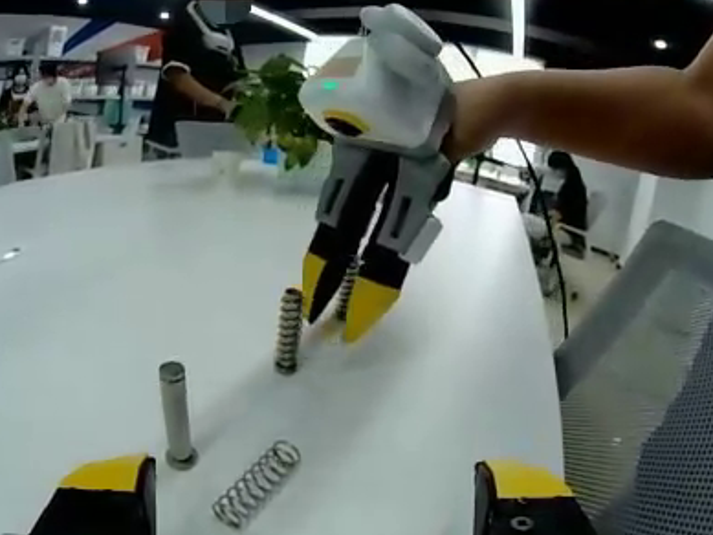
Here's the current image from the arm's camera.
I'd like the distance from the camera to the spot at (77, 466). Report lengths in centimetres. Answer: About 13.5 cm.
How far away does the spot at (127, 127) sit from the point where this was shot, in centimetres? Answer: About 317.5 cm.
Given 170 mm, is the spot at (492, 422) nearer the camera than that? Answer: No.
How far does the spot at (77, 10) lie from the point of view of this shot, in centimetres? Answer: About 303.5 cm.
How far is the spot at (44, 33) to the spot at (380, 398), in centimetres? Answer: About 534.5 cm.
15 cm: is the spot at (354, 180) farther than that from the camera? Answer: Yes.
